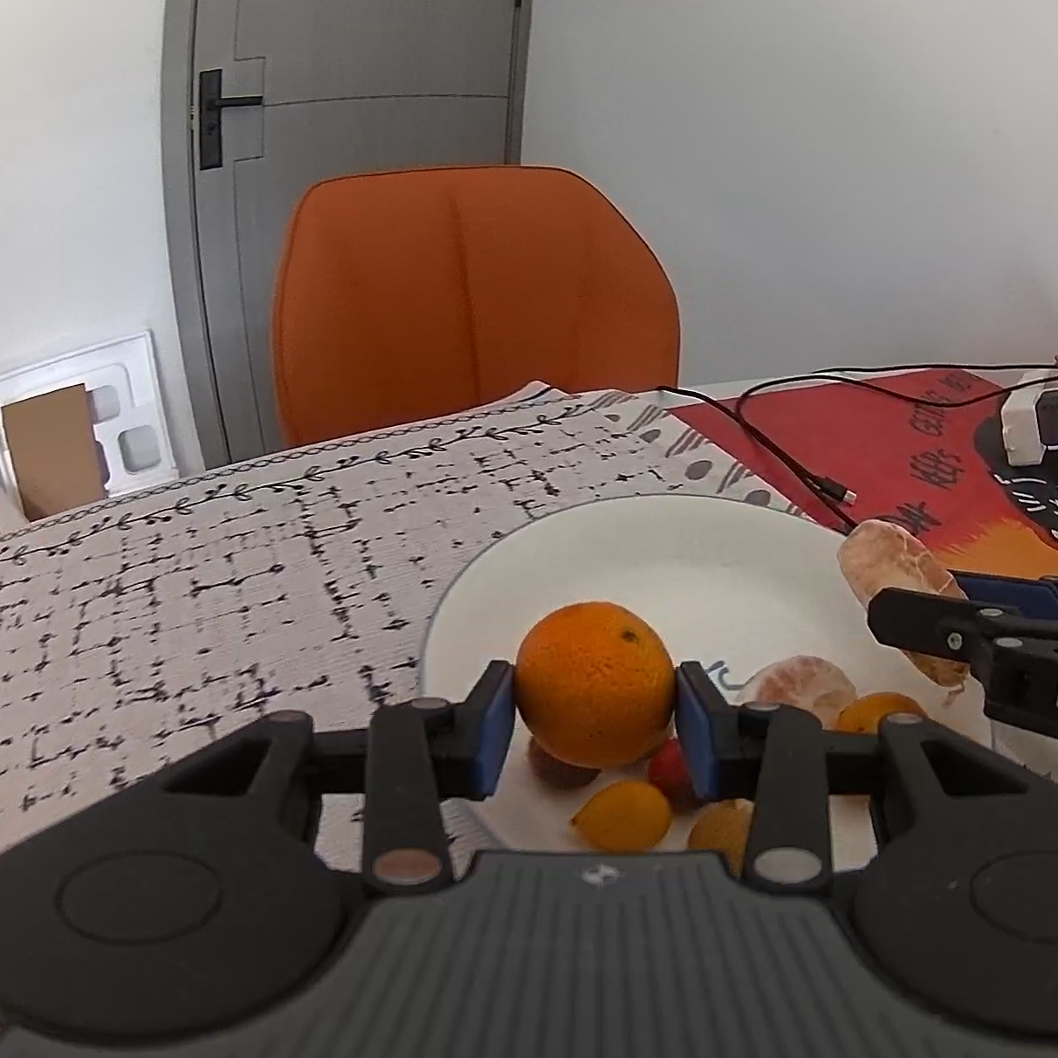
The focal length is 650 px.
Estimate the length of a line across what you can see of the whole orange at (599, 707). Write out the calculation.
Actual span: about 4.0 cm
Edge pixels: (576, 603), (614, 771)
Span in pixels = sqrt((614 - 576)^2 + (771 - 603)^2) = 172 px
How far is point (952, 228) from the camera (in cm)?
67.7
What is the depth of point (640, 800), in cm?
18.3
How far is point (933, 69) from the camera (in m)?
0.60
